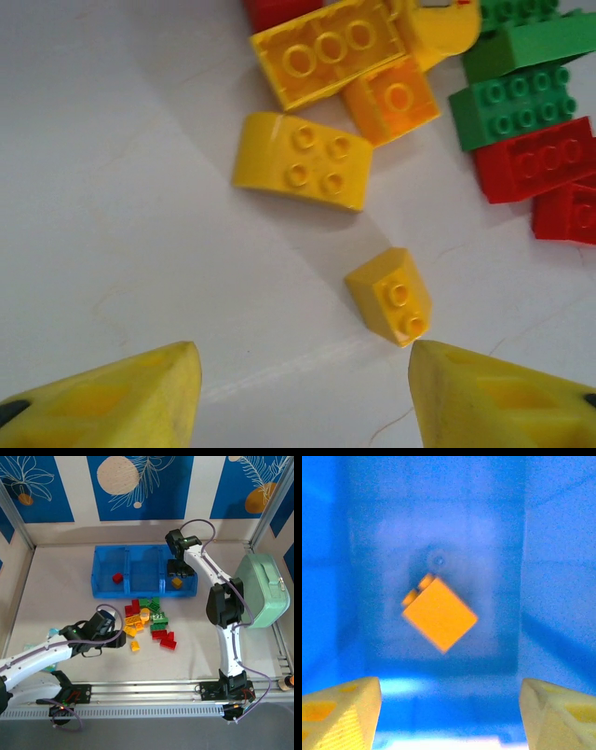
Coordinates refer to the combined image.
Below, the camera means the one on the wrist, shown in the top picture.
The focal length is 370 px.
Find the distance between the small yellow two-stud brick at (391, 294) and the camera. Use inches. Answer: 5.9 in
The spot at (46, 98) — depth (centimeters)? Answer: 14.2 cm
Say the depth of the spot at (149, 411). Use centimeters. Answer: 6.6 cm
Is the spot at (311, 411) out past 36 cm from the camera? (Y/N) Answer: N
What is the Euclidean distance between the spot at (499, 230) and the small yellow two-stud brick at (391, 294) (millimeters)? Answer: 100 mm
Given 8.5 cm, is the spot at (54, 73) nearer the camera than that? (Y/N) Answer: N
